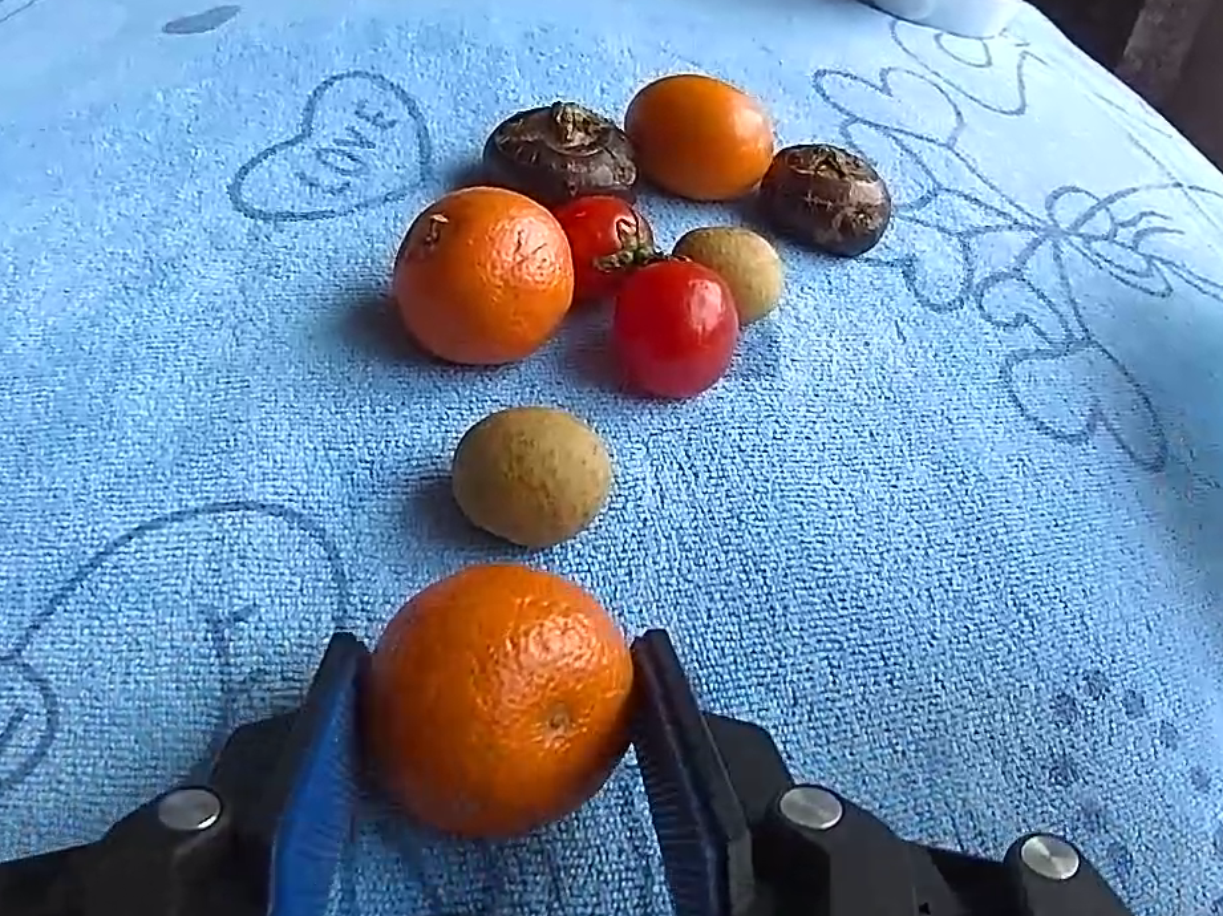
If the deep orange orange at (503, 673) were nudged slightly leftward in the image, would it get farther sideways from the dark round fruit at (821, 194)?

yes

Of the two sideways gaps around the dark round fruit at (821, 194), is the gap to the left border the larger one?

yes

Would the dark round fruit at (821, 194) lead if the dark round fruit at (821, 194) and the kiwi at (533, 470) got reeled in toward the camera together?

no

Reading the image from its top edge downward, does the kiwi come before the deep orange orange at (503, 673)?

yes

If a portrait-mode effect kept the foreground crisp and blurred the background, which of the dark round fruit at (821, 194) or the kiwi would end up blurrier?

the dark round fruit

